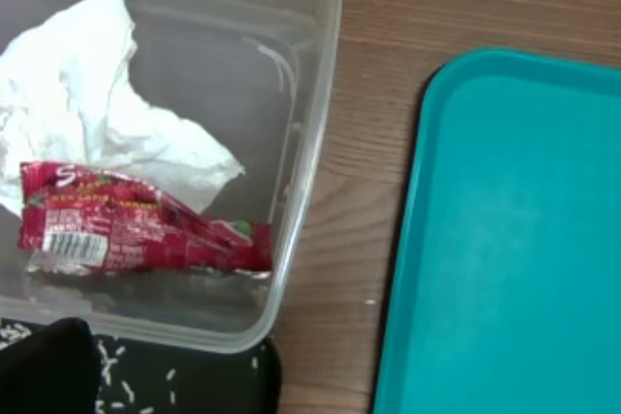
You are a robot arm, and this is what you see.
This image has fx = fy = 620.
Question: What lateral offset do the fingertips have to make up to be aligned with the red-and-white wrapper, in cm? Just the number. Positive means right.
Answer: -15.5

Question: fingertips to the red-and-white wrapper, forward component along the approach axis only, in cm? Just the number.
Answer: 20.2

